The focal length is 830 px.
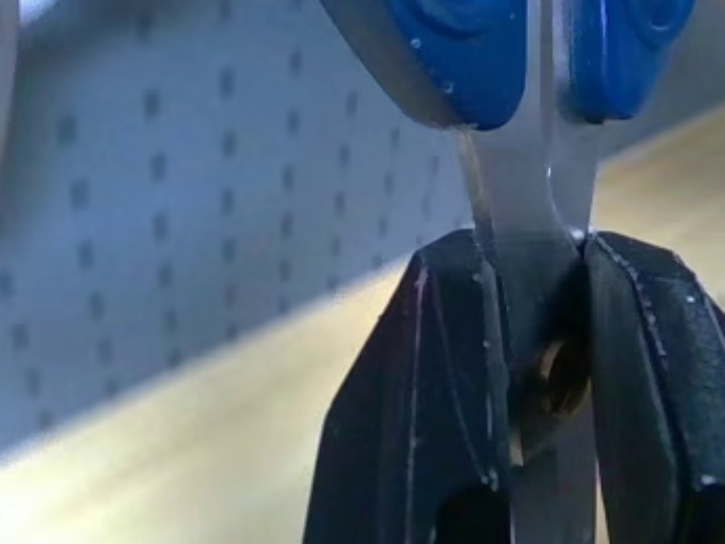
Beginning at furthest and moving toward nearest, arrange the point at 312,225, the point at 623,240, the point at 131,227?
1. the point at 312,225
2. the point at 131,227
3. the point at 623,240

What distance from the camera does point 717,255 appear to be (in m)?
0.391

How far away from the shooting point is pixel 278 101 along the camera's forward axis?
0.872ft

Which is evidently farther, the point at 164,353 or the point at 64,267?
the point at 164,353

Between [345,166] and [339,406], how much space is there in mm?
236

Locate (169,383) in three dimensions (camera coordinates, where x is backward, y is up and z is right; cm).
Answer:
(-32.8, -4.1, -7.2)

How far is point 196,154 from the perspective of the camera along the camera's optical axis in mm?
260

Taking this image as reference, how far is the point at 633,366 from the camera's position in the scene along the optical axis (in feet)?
0.252

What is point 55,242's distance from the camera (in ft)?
0.830

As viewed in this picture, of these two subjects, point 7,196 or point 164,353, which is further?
point 164,353

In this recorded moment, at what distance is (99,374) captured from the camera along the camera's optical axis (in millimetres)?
303

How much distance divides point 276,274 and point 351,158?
0.054m

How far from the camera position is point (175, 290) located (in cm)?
29.6

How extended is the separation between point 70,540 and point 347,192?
150 mm

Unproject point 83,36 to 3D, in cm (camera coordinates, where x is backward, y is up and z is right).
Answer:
(-21.3, 6.0, -7.0)

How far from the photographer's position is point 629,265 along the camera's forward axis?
0.286ft

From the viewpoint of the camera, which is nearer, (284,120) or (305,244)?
(284,120)

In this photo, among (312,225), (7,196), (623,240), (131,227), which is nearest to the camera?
(623,240)

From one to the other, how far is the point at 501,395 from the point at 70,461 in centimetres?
27.0

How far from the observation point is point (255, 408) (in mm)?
325

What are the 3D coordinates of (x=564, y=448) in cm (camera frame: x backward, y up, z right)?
(-10.3, -2.2, 2.5)

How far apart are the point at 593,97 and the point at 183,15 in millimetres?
161

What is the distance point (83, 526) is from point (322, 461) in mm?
251
